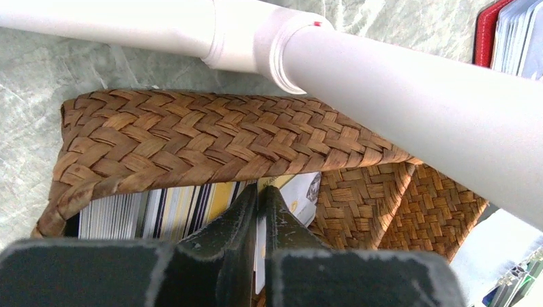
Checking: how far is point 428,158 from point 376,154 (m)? 0.062 meters
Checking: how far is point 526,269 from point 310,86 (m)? 1.018 meters
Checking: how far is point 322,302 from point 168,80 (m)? 0.145 meters
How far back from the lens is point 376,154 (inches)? Close to 5.2 inches.
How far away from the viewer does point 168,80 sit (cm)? It's roughly 15.2 centimeters from the lens.
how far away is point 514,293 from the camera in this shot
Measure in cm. Maybe 79.1 centimeters.
